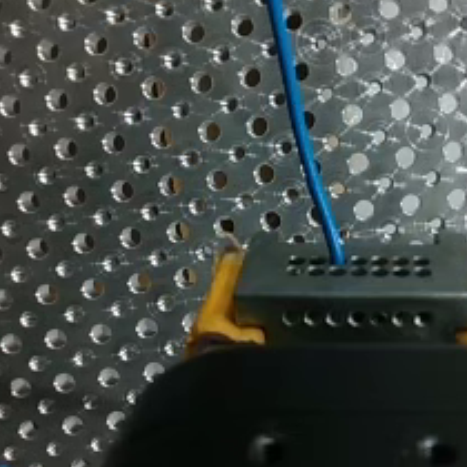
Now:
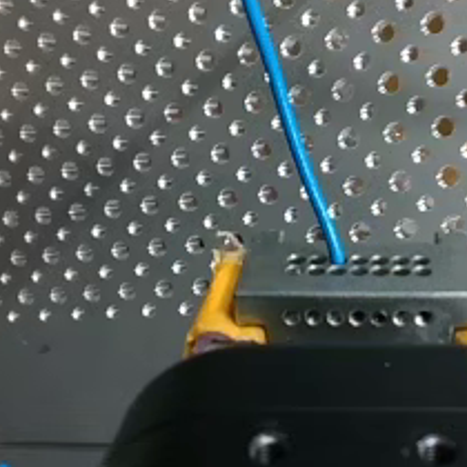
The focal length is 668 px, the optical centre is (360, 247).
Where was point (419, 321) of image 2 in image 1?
moved
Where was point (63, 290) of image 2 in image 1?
out of view
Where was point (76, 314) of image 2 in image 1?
out of view
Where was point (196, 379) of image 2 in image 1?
on the gripper
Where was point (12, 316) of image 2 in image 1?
out of view
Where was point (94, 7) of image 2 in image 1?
out of view
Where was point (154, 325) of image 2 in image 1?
out of view
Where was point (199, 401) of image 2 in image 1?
on the gripper
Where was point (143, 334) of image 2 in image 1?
out of view
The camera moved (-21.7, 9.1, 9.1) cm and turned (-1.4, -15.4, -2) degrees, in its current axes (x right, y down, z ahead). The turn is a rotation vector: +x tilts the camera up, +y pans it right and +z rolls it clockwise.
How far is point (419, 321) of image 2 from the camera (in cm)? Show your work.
In image 1: it moved, so can't triangulate
Depth by eye ≈ 11.8 cm
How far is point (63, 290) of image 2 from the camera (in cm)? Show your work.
In image 1: out of view, so can't triangulate
Depth by eye ≈ 33.5 cm
